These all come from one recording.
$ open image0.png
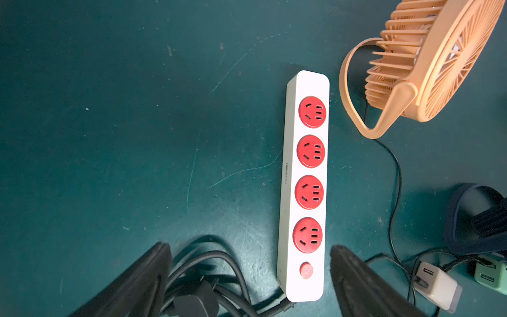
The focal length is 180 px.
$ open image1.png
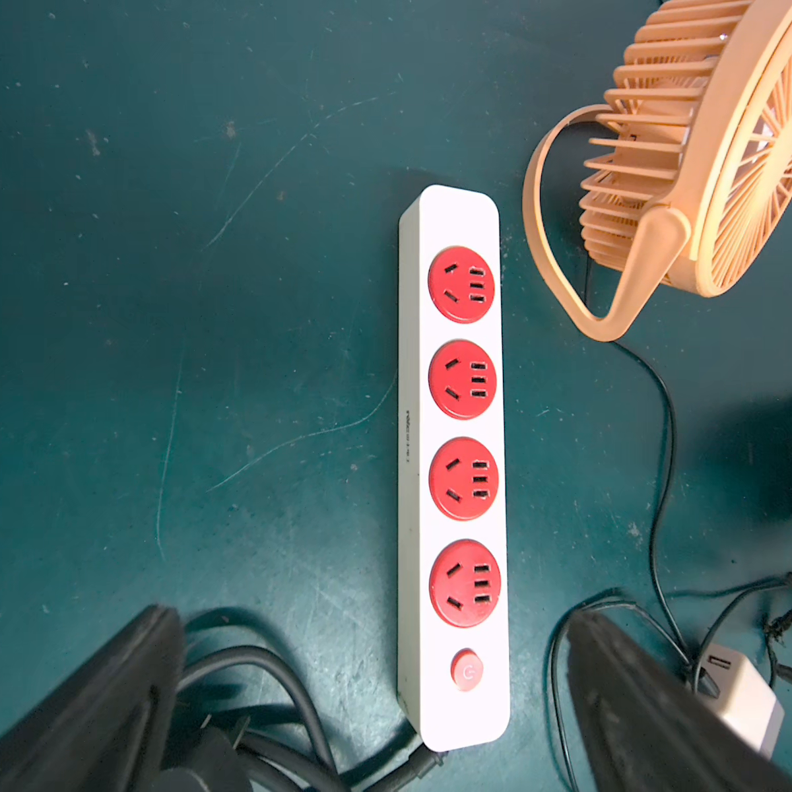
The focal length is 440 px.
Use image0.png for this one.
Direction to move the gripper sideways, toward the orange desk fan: right.
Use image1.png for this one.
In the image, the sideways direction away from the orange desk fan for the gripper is left.
